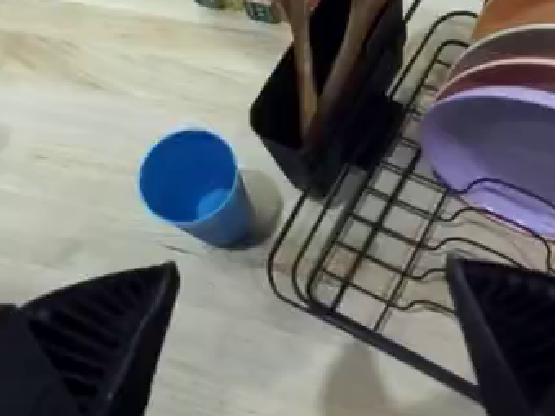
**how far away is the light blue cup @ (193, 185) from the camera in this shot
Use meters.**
0.523 m.

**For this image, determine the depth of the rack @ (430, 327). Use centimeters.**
47.7 cm.

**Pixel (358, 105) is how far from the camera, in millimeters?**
455 mm.

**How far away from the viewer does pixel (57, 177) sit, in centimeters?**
58.2 cm.

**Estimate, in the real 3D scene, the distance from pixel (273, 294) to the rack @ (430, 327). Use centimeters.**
13.3 cm.

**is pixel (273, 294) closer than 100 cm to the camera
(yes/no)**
Yes.

